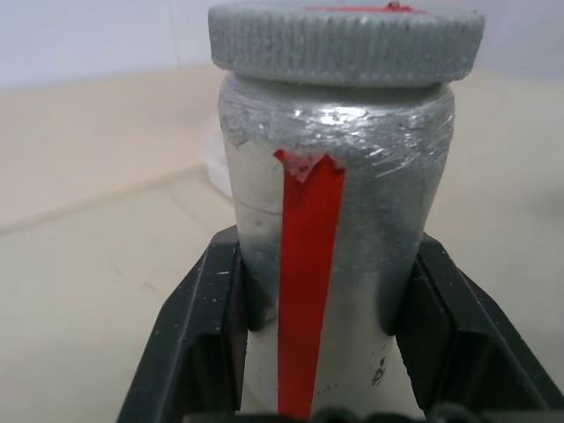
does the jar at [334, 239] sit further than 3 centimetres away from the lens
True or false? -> true
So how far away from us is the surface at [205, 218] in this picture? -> 21 centimetres
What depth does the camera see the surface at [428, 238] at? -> 8 centimetres
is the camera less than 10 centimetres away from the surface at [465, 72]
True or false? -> true
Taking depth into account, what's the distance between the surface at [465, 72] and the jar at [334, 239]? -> 4 centimetres
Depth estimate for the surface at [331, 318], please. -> 7 centimetres
